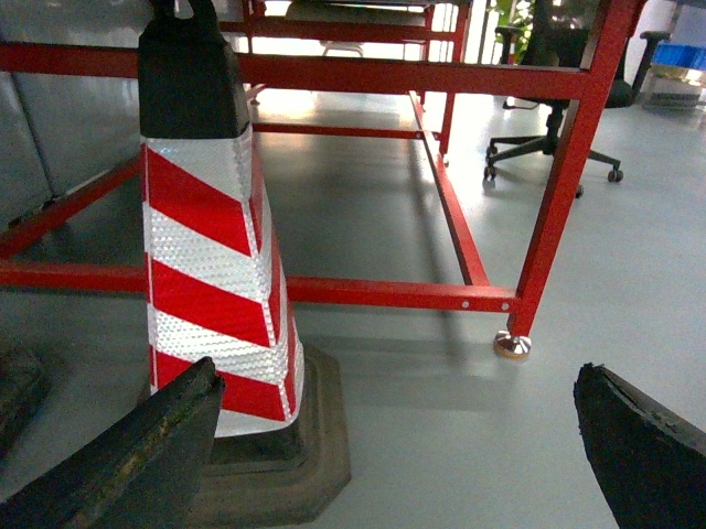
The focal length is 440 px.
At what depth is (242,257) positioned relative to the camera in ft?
1.721

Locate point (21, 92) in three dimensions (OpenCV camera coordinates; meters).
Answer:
(-0.921, -0.497, 1.197)

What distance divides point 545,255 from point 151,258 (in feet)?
2.182

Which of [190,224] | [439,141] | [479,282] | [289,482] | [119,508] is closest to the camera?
[119,508]

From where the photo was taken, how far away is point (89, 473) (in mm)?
65

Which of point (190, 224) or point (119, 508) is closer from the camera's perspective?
point (119, 508)

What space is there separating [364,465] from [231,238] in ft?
1.411

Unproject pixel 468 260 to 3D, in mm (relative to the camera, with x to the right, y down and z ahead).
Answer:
(243, -31, 1002)

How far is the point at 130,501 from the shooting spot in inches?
2.68

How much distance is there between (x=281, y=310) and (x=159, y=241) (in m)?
0.204

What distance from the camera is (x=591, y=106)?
679 mm

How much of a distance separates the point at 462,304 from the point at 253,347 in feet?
1.522

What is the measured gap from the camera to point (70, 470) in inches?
2.59

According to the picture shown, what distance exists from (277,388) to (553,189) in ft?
1.836

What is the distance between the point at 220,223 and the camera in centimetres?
50.4

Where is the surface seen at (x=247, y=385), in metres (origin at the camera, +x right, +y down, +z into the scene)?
(-0.154, 0.151, 0.602)

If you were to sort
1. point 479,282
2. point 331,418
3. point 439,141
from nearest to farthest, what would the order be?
1. point 331,418
2. point 479,282
3. point 439,141

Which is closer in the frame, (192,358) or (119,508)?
(119,508)

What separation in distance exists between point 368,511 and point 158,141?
1.867 feet

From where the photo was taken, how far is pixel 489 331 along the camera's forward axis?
1.015 metres

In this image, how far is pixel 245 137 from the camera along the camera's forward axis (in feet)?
1.682

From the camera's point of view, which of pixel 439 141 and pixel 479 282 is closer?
pixel 479 282

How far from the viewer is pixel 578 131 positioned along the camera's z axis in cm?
70.0
